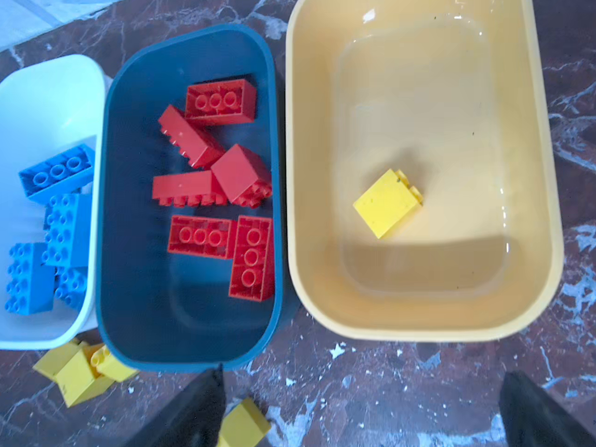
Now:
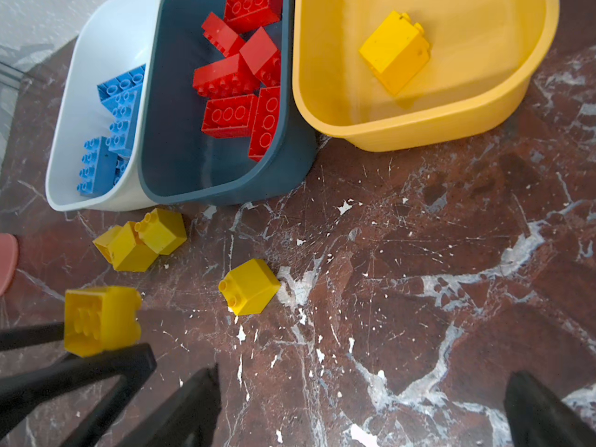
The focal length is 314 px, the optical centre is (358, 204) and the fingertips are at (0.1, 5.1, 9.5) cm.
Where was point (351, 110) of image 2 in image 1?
[339, 249]
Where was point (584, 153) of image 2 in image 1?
[564, 332]
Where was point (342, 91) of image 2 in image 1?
[330, 228]
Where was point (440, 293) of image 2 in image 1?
out of view
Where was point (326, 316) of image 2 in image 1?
out of view
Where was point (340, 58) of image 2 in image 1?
[329, 191]
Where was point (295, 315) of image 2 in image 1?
out of view
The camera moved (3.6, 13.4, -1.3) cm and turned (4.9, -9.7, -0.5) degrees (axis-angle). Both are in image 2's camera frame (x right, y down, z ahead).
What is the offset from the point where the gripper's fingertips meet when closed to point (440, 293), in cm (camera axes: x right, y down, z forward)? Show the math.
In image 1: out of view, so can't triangulate
Depth ~ 21.8 cm
Right of the camera ~ 5.7 cm
Down from the camera ~ 5.8 cm
Offset = (right, down, depth) - fingertips = (5.7, 5.8, 21.8) - (0.1, 5.1, 9.5) = (5.6, 0.7, 12.3) cm
Between the fingers? no
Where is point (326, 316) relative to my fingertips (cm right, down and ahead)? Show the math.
In image 1: out of view, so can't triangulate
Depth ~ 25.0 cm
Right of the camera ~ -2.6 cm
Down from the camera ~ 8.3 cm
Offset = (right, down, depth) - fingertips = (-2.6, 8.3, 25.0) - (0.1, 5.1, 9.5) = (-2.7, 3.2, 15.5) cm
Between the fingers? no
